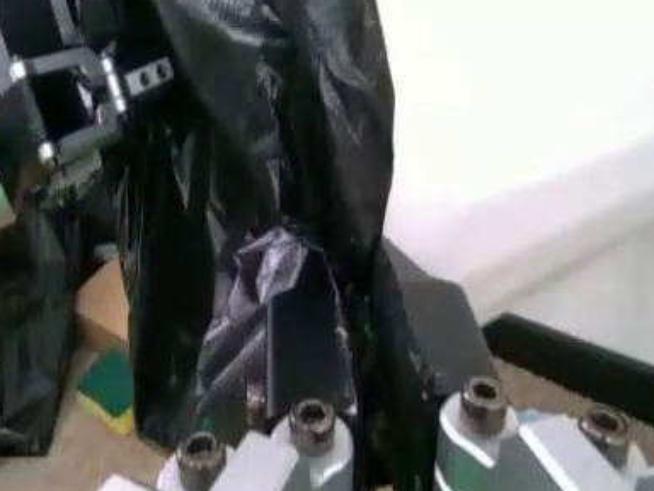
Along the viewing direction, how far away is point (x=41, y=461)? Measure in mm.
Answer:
661 mm
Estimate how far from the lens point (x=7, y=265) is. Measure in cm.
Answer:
72.6 cm
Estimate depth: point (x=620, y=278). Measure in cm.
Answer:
53.7 cm
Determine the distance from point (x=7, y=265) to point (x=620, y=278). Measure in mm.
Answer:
738 mm
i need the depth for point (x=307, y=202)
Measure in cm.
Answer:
13.1 cm
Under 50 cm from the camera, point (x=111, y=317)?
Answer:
No
